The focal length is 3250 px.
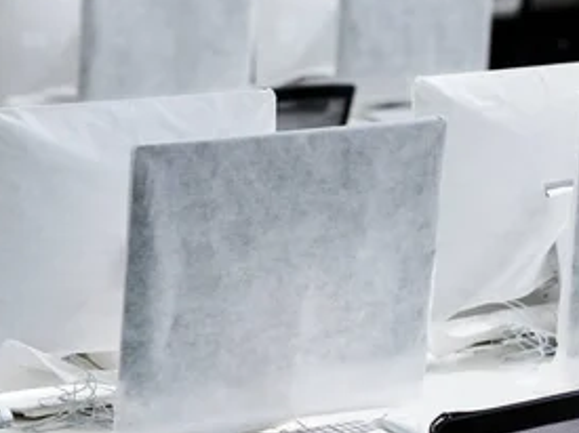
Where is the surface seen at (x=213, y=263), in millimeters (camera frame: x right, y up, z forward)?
(-91, -57, 3923)

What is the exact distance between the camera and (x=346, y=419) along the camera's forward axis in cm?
438

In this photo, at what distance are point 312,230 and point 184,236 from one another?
242 mm

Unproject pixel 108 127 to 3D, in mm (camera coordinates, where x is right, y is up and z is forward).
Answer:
(-232, 115, 4163)

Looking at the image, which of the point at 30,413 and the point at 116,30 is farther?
the point at 116,30

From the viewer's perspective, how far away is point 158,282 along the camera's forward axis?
386 cm

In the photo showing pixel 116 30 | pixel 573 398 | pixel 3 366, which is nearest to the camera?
pixel 573 398

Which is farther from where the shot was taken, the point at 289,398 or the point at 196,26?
the point at 196,26

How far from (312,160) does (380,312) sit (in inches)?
11.2

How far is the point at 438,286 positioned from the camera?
4.59m

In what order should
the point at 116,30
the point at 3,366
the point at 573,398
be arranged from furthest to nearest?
the point at 116,30, the point at 3,366, the point at 573,398

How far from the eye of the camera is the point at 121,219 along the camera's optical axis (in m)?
4.17

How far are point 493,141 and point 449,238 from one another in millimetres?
152

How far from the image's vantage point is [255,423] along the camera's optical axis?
4.10m

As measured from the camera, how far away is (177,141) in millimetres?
3794

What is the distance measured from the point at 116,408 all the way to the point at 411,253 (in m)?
0.50

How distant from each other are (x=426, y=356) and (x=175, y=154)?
2.38ft

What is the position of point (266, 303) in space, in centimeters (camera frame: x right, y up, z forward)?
(-3, -11, 403)

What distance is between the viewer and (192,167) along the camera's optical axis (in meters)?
3.83

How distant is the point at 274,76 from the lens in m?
8.85

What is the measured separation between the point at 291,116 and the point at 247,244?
10.9 ft

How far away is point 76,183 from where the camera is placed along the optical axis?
409cm

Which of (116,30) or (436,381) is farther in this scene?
(116,30)
